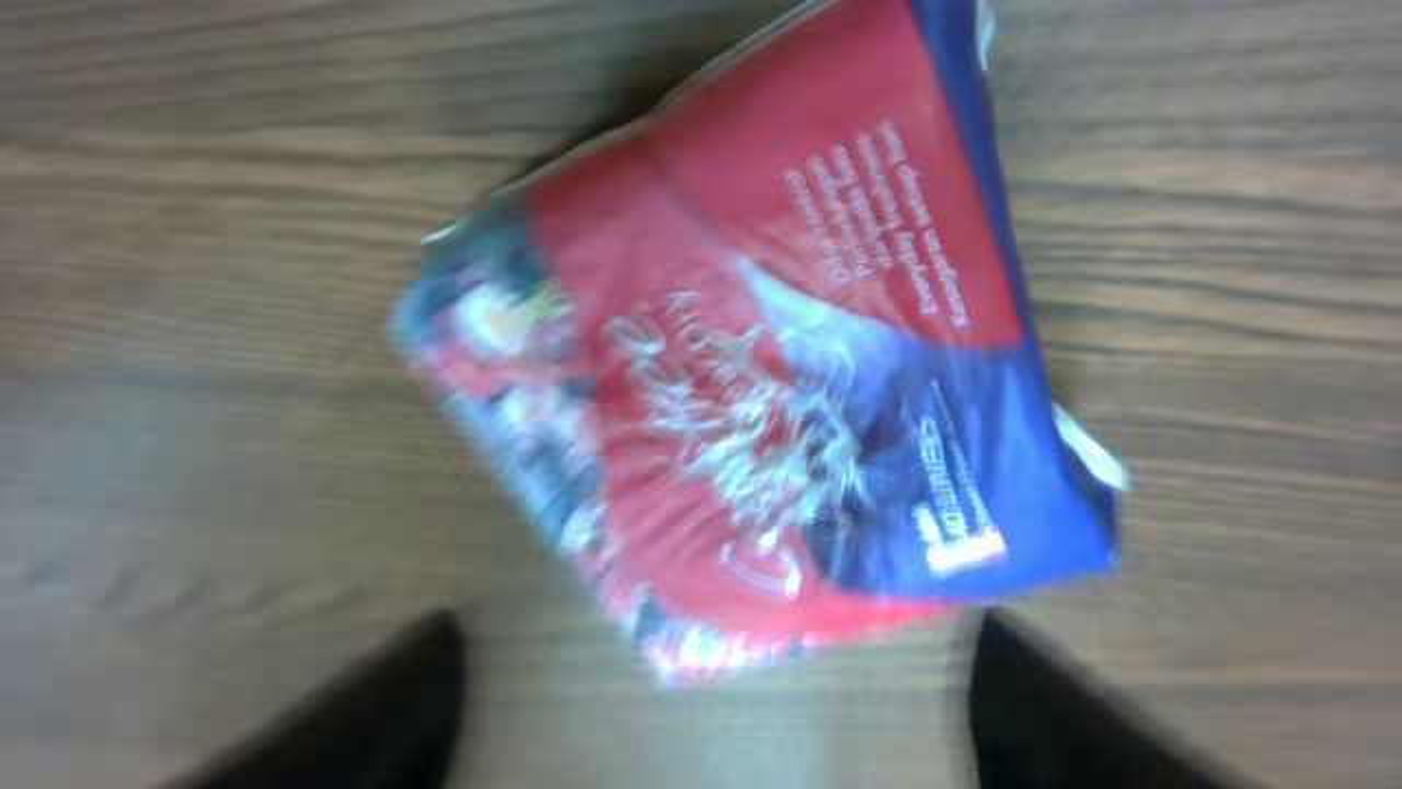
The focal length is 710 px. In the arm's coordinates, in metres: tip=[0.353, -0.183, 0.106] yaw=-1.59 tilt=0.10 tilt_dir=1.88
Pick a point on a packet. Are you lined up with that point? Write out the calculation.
Packet: at (717, 336)
Spot straight below the gripper: (725, 436)
Offset right in the picture ≈ -0.001 m
Offset up in the picture ≈ 0.022 m
Picture right, in the arm's axes = (cos(yaw), sin(yaw)) = (cos(-1.59), sin(-1.59)) = (-0.019, -1.000)
Picture up, in the arm's axes = (-sin(yaw), cos(yaw)) = (1.000, -0.019)
Move = offset right × picture right + offset up × picture up = -0.001 × (-0.019, -1.000) + 0.022 × (1.000, -0.019) = (0.022, 0.001) m
Target = tip + move = (0.353, -0.183) + (0.022, 0.001) = (0.375, -0.182) m
Distance to move = √(0.022² + 0.001²) = 0.022 m
Lined up (within 0.02 m)? 0.022 ≥ 0.02, so no
